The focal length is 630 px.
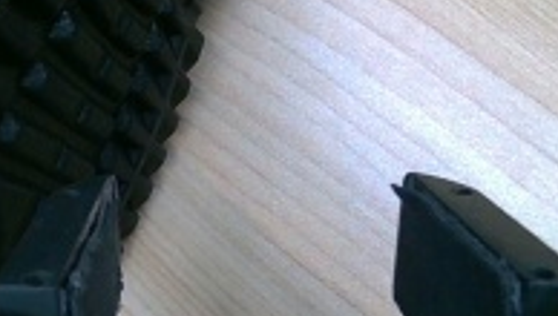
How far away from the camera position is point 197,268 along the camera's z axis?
16.0cm

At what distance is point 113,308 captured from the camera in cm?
8.8

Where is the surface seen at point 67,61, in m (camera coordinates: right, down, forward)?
(-0.040, -0.018, 0.114)

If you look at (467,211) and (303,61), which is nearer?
(467,211)

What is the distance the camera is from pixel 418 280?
0.328 ft

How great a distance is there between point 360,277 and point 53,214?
97 millimetres

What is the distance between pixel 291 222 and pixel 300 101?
34 millimetres

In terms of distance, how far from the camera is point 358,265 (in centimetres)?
16.2

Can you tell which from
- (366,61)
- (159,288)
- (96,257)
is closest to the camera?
(96,257)

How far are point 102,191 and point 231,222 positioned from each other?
0.237ft

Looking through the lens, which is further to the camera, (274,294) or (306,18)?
(306,18)

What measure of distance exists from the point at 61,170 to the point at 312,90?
0.255 feet

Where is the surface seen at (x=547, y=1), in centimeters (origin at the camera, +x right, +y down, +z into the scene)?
(7.5, -4.4, 18.7)

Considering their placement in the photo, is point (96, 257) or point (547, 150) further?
point (547, 150)

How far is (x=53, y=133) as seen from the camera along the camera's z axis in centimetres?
11.7

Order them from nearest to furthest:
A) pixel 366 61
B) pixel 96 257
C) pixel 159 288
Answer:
pixel 96 257, pixel 159 288, pixel 366 61

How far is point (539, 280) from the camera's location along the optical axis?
0.073 metres

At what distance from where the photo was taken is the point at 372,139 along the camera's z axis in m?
0.172

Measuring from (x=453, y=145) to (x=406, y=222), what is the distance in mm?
72

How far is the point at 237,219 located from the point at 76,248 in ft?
0.302

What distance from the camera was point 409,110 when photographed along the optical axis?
17.5cm

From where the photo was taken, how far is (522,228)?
8.7 cm

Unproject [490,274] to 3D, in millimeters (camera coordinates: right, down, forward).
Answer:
(25, 14, 78)
